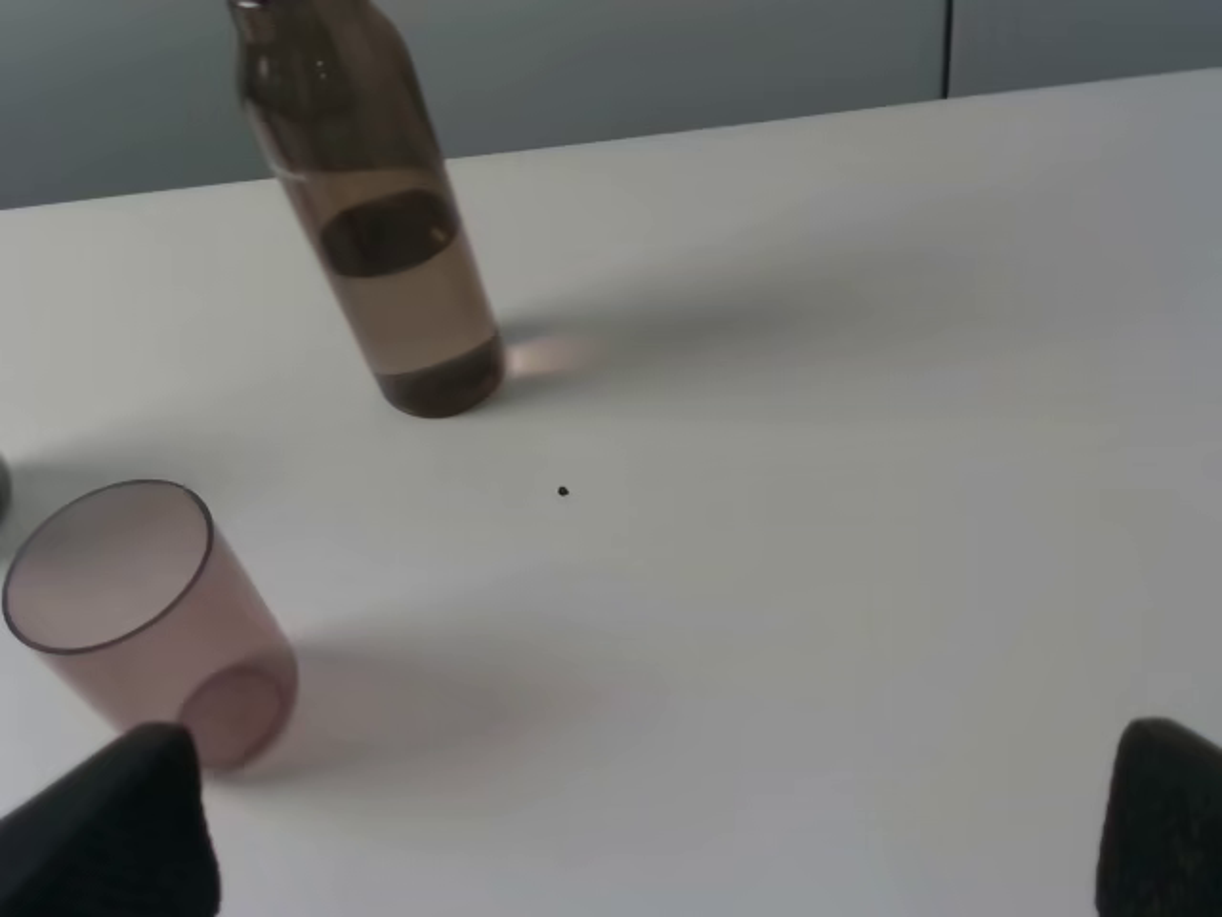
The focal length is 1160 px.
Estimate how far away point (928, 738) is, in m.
0.397
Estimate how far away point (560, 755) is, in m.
0.410
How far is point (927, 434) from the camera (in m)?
0.491
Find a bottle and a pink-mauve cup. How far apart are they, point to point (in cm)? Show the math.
Bottle: at (333, 104), depth ≈ 42.5 cm
Pink-mauve cup: at (128, 591), depth ≈ 41.2 cm
Gap in the image plane ≈ 18.8 cm
Depth gap = 42.5 − 41.2 = 1.3 cm
Total distance = √(gap in the image plane² + depth gap²) = √(18.8² + 1.3²) = 18.8 cm
